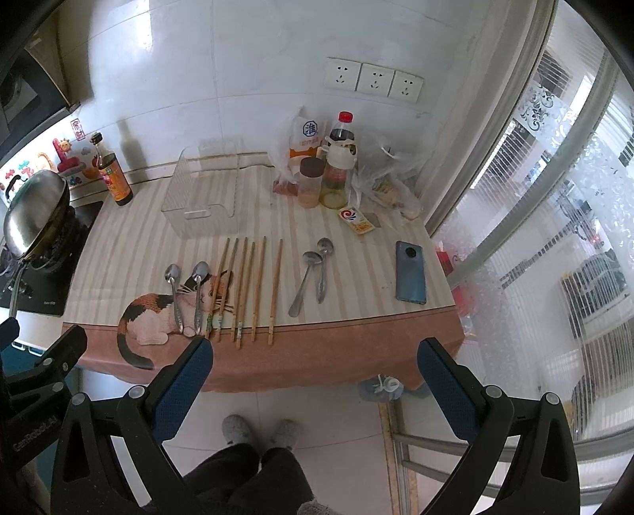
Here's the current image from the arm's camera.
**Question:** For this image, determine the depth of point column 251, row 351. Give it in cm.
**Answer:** 42.5 cm

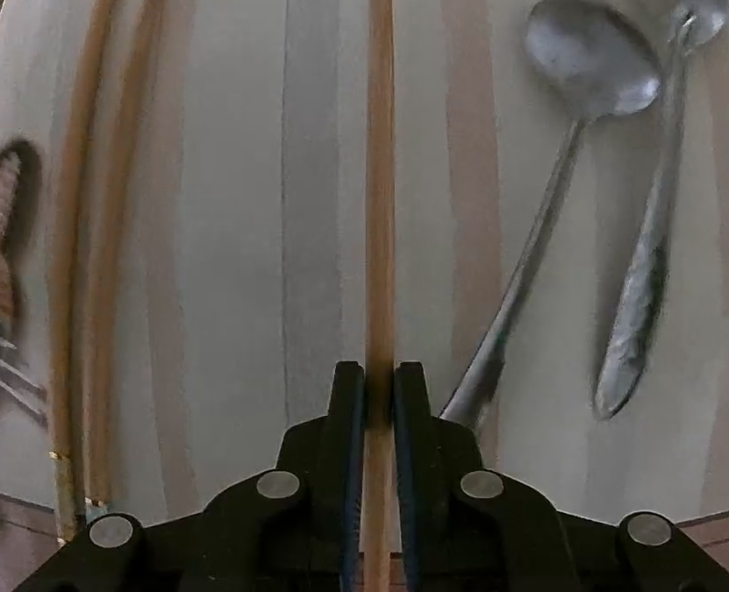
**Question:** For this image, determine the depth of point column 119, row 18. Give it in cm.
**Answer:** 14.5 cm

